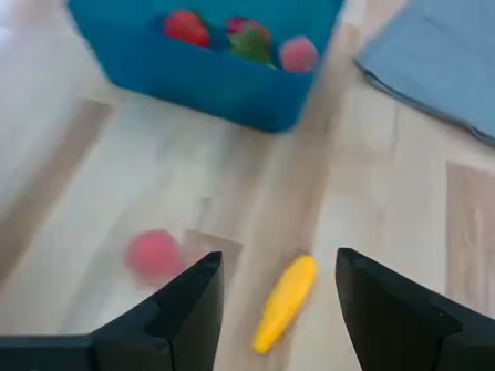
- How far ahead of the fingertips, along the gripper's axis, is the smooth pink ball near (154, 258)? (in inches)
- 3.3in.
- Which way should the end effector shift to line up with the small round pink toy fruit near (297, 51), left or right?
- Right.
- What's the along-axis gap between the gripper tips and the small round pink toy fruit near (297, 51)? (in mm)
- 218mm.
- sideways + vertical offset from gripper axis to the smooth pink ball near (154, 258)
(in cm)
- Left: 6.2cm and down: 4.4cm.
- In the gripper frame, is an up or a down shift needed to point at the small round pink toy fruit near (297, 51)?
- Up.
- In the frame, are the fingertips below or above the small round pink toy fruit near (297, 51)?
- Below.
